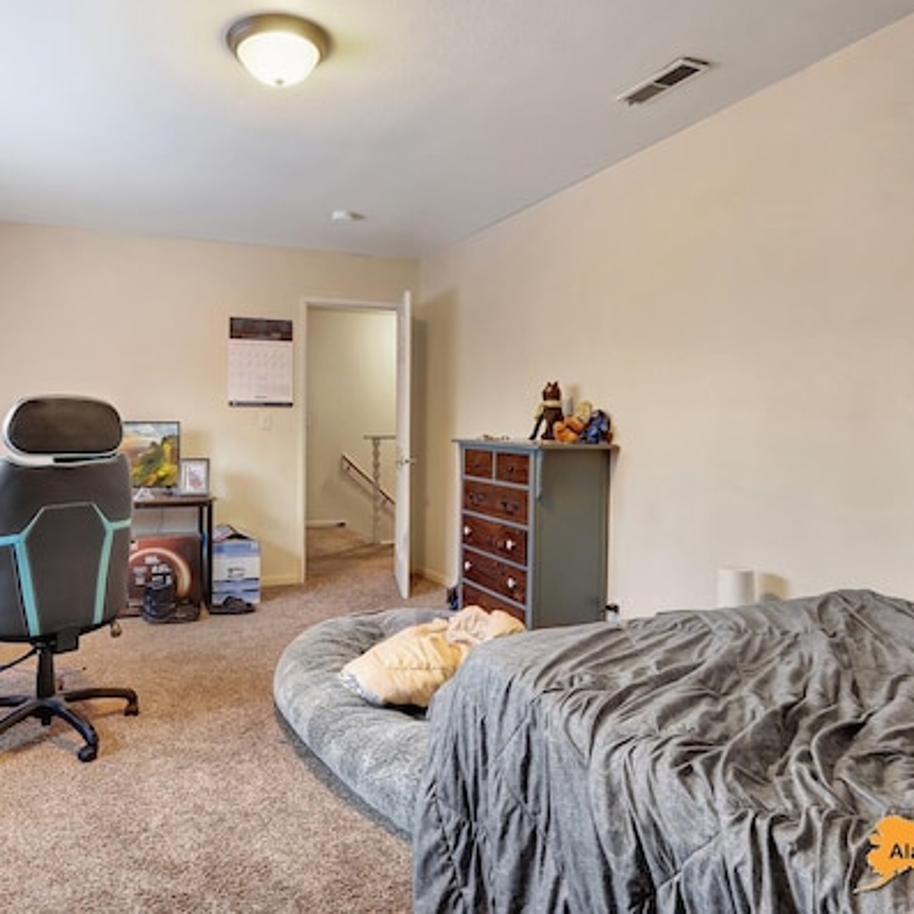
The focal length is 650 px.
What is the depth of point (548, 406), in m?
3.400
